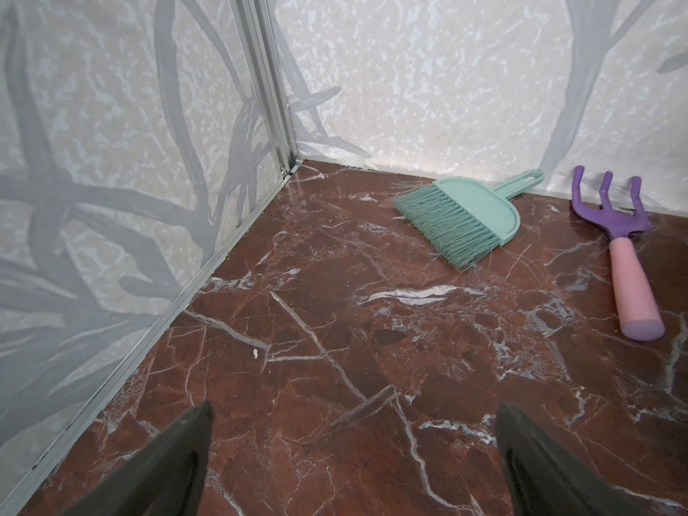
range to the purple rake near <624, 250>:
0.272 metres
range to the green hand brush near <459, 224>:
0.326 metres
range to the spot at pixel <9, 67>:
0.209 metres
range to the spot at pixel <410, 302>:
0.280 metres
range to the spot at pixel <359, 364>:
0.246 metres
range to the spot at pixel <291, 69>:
0.413 metres
